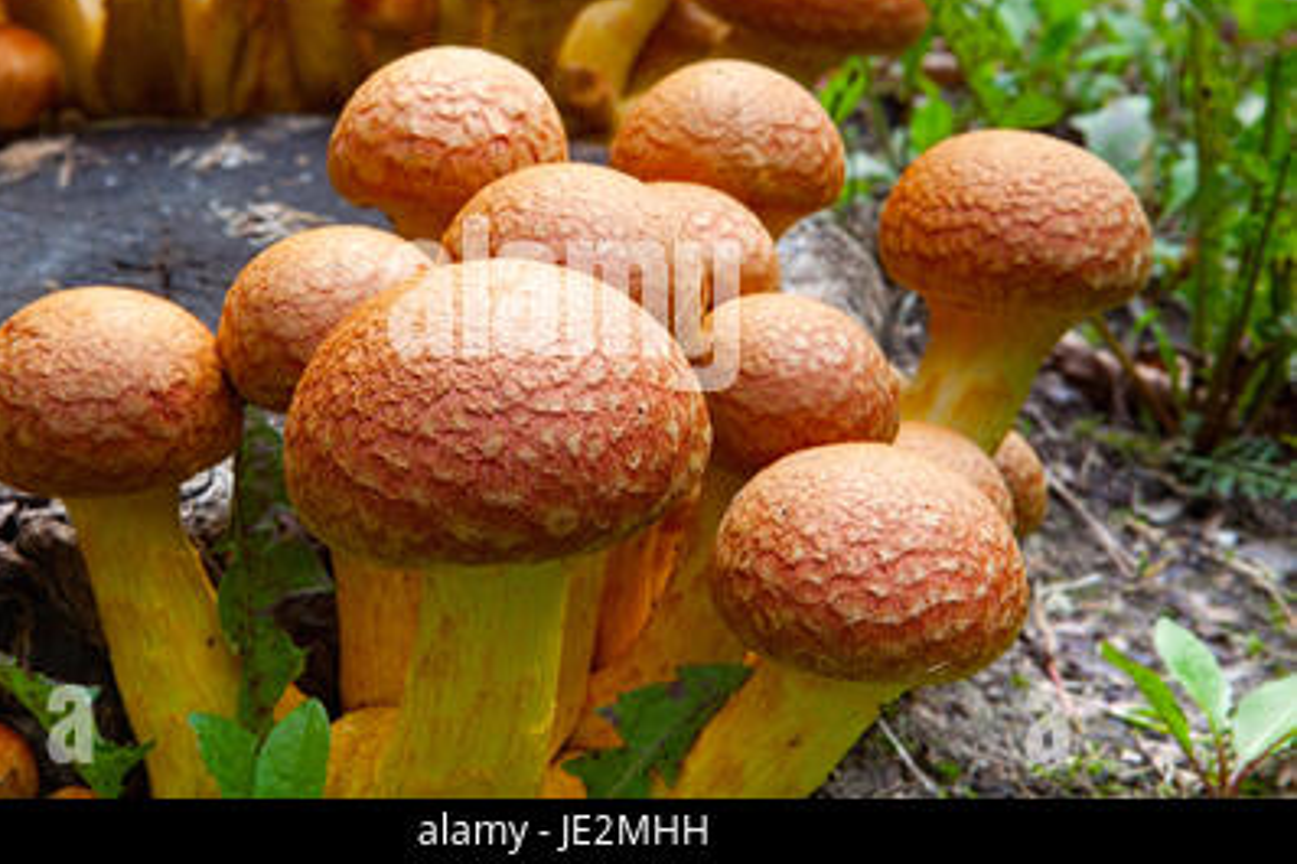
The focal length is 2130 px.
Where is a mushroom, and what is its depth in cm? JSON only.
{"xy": [487, 487], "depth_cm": 32.7}
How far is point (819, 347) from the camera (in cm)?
38.7
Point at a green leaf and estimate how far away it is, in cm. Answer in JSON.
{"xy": [53, 718], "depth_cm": 41.0}
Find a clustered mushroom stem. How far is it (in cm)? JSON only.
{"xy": [158, 630], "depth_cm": 41.1}
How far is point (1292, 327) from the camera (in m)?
0.541
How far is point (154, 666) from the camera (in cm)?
41.3
